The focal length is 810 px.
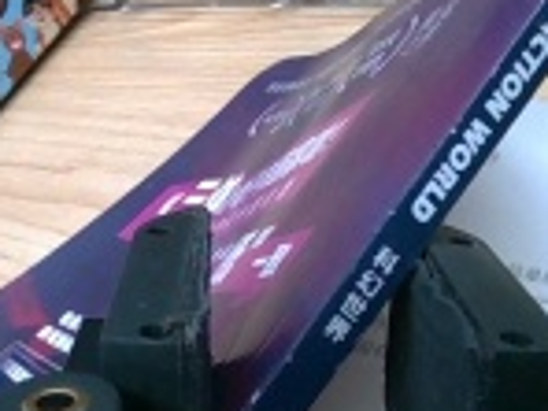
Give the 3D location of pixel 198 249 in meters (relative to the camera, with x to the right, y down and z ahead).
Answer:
(-0.009, 0.006, 0.099)

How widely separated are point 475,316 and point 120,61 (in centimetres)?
28.0

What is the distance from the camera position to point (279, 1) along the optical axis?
32.5 cm

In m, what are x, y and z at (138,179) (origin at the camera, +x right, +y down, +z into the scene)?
(-0.047, -0.009, 0.279)

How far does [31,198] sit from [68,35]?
0.352 ft

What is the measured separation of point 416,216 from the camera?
3.43 inches

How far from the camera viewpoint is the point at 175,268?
0.297ft

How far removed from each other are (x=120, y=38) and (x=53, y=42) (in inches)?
1.47

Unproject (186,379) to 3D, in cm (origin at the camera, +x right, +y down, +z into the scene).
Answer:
(-0.8, 1.6, 7.4)

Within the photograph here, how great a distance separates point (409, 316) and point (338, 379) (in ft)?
0.206

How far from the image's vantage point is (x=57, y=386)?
0.072 metres

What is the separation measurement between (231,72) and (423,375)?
9.12 inches

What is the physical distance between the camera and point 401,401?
9.6 centimetres

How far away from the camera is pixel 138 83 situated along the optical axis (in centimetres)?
32.1

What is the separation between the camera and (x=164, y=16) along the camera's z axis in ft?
1.153

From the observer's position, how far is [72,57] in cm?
35.2

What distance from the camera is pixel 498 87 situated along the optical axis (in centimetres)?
9.0

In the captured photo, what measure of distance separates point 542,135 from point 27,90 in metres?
0.234
